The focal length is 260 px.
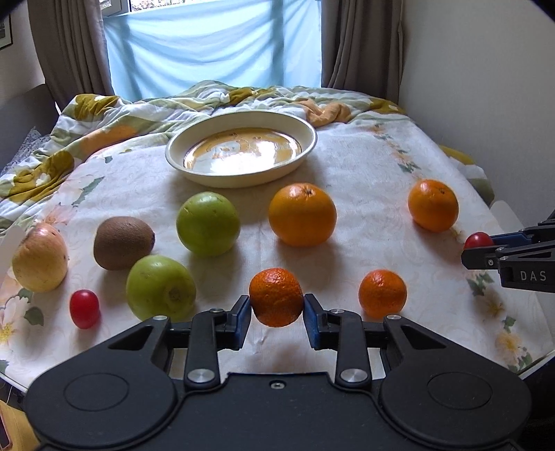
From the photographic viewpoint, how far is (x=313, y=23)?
41.79 inches

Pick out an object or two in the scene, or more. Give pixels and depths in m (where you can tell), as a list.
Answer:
- floral cloth [364, 166]: 0.315 m
- small mandarin [276, 296]: 0.135 m
- kiwi [124, 242]: 0.193 m
- yellow pear [41, 261]
- cream oval dish [242, 152]: 0.330 m

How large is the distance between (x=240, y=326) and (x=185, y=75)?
5.271ft

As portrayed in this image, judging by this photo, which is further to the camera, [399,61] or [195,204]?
[399,61]

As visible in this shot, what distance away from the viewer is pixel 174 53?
3.658ft

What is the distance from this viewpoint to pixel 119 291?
195 millimetres

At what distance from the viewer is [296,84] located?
4.428 feet

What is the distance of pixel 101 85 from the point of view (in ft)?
3.368

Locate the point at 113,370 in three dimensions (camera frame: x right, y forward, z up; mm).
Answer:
(-45, 55, -36)

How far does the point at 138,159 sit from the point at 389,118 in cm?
90.1

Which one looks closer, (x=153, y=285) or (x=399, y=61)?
(x=153, y=285)

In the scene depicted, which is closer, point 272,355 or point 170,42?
point 272,355

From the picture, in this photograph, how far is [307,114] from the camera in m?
0.795

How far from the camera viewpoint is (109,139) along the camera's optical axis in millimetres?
740

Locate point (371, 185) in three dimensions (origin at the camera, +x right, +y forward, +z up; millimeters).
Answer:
(110, 287, 67)

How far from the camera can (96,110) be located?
2.559ft

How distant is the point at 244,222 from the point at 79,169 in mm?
358

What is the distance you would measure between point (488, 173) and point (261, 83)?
50.32 inches
